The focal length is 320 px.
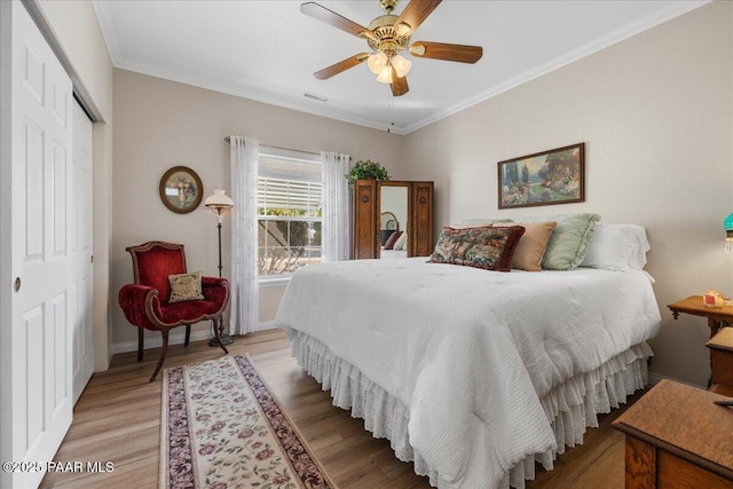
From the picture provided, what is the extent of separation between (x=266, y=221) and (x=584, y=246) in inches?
130

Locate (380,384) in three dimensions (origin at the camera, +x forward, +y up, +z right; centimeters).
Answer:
(154, -67, 7)

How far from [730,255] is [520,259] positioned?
51.6 inches

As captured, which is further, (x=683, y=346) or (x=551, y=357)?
(x=683, y=346)

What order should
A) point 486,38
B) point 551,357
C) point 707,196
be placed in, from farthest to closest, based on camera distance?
point 486,38 > point 707,196 > point 551,357

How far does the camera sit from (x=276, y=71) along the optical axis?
3.29 m

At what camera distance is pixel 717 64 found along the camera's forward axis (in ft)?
7.11

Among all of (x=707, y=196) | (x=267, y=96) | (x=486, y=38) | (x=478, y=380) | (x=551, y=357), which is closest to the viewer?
(x=478, y=380)

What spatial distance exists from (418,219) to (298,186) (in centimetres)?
164

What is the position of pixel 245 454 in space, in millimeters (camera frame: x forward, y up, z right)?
(1644, -1069, -616)

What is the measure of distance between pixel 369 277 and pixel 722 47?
280 centimetres

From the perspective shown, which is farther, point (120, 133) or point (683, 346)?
point (120, 133)

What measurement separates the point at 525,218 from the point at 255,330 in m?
3.20

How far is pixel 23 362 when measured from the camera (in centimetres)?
125

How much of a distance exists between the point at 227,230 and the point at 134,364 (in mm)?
1538

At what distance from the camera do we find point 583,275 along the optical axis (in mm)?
1976

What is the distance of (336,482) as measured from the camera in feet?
4.80

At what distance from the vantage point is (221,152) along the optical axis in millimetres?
3613

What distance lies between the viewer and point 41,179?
1444 millimetres

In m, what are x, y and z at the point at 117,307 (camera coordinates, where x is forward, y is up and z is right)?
(3.08, -0.60, -2.38)

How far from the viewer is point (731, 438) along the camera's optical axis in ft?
2.18

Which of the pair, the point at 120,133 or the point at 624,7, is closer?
the point at 624,7

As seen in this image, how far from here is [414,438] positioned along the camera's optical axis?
3.87 feet
